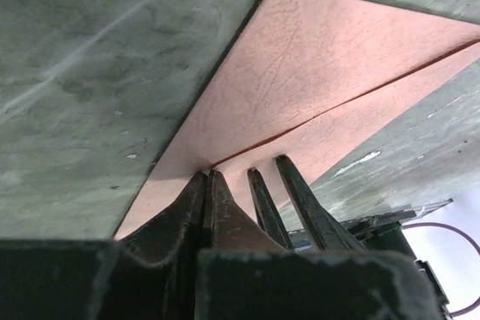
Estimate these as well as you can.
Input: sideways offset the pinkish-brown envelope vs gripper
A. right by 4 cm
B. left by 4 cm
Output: A
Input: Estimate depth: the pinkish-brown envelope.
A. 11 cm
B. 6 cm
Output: A
